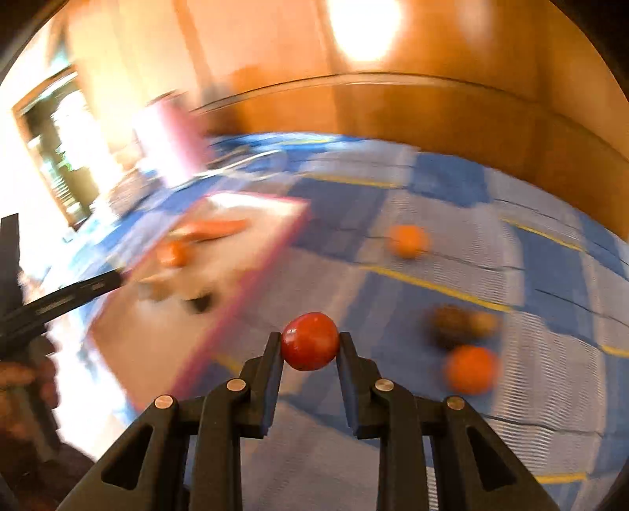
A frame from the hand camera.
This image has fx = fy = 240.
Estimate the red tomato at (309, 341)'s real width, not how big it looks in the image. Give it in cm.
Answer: About 2.7 centimeters across.
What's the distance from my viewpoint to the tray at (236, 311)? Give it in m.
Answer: Around 0.227 meters.
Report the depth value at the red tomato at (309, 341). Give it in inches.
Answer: The depth is 4.1 inches.
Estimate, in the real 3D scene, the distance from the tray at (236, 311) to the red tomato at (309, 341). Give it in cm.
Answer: Roughly 14.2 centimeters.
